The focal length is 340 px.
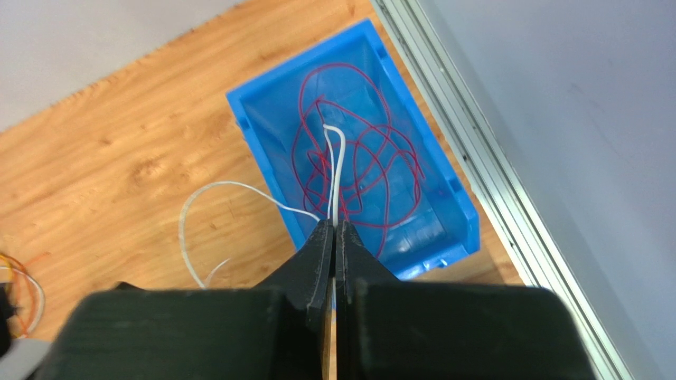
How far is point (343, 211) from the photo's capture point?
398mm

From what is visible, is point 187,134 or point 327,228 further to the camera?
point 187,134

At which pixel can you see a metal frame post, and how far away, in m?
[468,151], 0.425 m

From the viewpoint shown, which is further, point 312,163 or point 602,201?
point 312,163

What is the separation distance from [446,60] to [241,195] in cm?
31.9

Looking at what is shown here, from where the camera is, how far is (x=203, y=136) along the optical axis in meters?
0.440

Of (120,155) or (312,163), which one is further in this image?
(120,155)

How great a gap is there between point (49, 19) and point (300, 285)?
45.9 cm

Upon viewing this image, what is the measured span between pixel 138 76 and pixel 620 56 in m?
0.518

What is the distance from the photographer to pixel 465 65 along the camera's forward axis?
420 millimetres

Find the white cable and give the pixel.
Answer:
(338, 170)

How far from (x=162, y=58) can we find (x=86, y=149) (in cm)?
16.1

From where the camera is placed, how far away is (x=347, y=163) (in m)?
0.409

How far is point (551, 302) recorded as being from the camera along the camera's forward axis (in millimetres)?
33

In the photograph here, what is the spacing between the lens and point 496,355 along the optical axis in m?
0.030

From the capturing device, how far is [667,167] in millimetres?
221

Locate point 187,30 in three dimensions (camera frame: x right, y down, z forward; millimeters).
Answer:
(-199, -215, 459)

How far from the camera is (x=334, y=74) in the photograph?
351 mm

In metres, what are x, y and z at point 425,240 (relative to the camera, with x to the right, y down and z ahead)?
(0.105, 0.060, 0.389)
